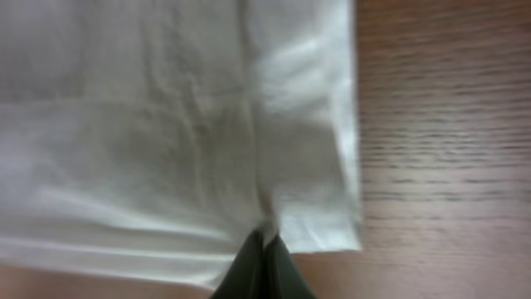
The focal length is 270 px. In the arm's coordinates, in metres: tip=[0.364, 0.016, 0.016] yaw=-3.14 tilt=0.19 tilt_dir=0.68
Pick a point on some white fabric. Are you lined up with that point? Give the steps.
White fabric: pixel (179, 138)
Going straight down, the gripper lands at: (271, 201)
Error right in the picture: about -0.037 m
Error up in the picture: about 0.028 m
Picture right, in the arm's axes = (cos(yaw), sin(yaw)) = (cos(-3.14), sin(-3.14)) = (-1.000, -0.002)
Picture up, in the arm's axes = (-sin(yaw), cos(yaw)) = (0.002, -1.000)
Move = error right * picture right + error up * picture up = -0.037 * (-1.000, -0.002) + 0.028 * (0.002, -1.000) = (0.037, -0.028) m
Goal = tip + move = (0.364, 0.016) + (0.037, -0.028) = (0.401, -0.012) m
Length of the move = sqrt(0.037^2 + (-0.028)^2) = 0.046 m
Lined up (within 0.02 m)? 0.046 >= 0.02, so no
